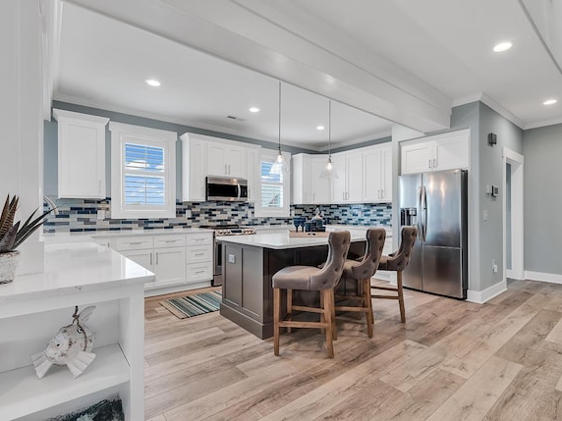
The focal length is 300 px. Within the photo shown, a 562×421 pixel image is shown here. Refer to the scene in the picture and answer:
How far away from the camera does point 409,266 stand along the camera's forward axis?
432 cm

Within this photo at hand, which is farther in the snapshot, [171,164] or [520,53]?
[171,164]

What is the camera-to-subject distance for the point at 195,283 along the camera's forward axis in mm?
4566

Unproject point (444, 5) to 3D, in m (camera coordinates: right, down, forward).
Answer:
(1.17, -1.46, 2.12)

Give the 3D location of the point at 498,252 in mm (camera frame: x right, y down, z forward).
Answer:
(3094, 602, 4213)

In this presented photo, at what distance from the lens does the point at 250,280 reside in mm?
2923

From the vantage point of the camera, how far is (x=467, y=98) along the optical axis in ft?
12.3

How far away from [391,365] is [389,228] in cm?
350

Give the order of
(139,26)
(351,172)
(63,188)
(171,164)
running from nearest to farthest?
(139,26) → (63,188) → (171,164) → (351,172)

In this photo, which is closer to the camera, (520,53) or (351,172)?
(520,53)

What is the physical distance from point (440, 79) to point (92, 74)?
3.82 m

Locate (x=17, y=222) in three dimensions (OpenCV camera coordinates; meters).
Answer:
(-1.03, 0.05, 1.19)

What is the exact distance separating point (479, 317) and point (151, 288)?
159 inches

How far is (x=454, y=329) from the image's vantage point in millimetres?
2920

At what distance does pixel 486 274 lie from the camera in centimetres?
390

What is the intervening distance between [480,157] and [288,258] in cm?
284

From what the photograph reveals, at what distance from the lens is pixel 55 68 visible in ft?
10.2

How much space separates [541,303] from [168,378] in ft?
14.2

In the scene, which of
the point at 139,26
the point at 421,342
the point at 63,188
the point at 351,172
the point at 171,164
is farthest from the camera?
the point at 351,172

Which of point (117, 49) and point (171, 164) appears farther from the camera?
point (171, 164)

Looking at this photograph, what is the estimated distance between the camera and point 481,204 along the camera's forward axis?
3.80 meters

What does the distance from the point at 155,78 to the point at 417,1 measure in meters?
2.70

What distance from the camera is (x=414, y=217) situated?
13.8 ft
